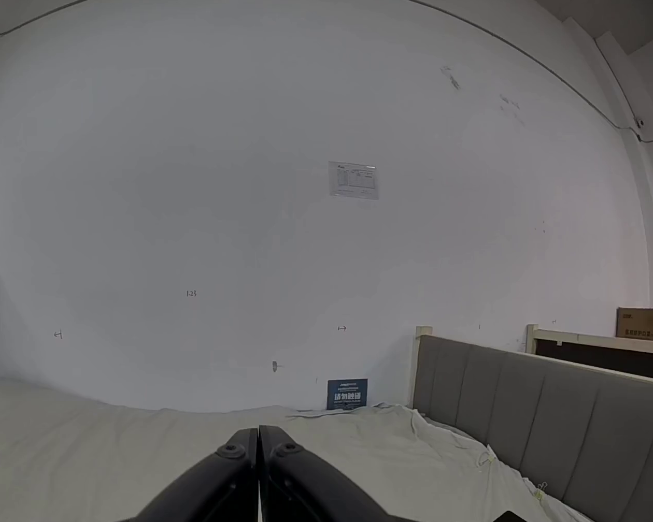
Query: I want the one farther from the camera, pixel (211,445) or pixel (345,187).
Result: Pixel (345,187).
Query: I want the one farther from the camera, pixel (256,85) or pixel (107,208).
Result: Pixel (256,85).
Query: Is the gap between the camera and pixel (169,99) smaller than 52 cm?
Result: No.
Query: Give me the depth of pixel (141,190). Measure in centimetres.
Result: Approximately 105.1 cm.
Query: how far between pixel (68,130) and pixel (211,445)
Measure in centimetres.
Result: Approximately 157.0 cm.
